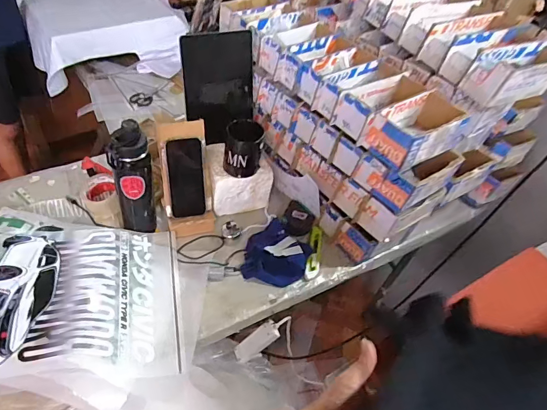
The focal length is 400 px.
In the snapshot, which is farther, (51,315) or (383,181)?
(383,181)

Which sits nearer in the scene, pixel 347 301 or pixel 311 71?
pixel 311 71

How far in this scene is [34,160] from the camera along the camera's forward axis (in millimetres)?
1981

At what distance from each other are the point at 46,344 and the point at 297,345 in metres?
1.171

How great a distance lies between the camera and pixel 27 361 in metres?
0.560

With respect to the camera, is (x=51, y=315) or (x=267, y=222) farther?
(x=267, y=222)

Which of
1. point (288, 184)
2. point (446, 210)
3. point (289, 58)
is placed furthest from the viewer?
point (446, 210)

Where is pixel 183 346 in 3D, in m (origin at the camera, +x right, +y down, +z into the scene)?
(-0.169, 0.267, 0.704)

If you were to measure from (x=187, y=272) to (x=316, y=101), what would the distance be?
44.8 centimetres

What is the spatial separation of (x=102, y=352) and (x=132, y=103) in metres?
0.923

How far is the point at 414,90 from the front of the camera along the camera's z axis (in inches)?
34.97

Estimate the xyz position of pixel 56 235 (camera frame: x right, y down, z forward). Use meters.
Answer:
(-0.467, 0.065, 0.784)

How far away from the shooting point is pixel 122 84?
4.562 ft

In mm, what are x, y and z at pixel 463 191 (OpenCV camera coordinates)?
(428, -24, 1008)

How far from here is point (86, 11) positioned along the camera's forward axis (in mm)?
1557

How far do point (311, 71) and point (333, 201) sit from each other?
279mm

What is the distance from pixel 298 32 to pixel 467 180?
530 mm

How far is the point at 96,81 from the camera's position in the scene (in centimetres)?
138.3

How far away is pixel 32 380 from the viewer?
560 mm

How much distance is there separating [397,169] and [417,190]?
0.193 ft

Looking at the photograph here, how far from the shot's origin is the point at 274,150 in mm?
1051

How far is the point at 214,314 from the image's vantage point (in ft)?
2.488

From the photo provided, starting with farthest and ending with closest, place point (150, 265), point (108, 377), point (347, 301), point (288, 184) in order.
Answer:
point (347, 301), point (288, 184), point (150, 265), point (108, 377)
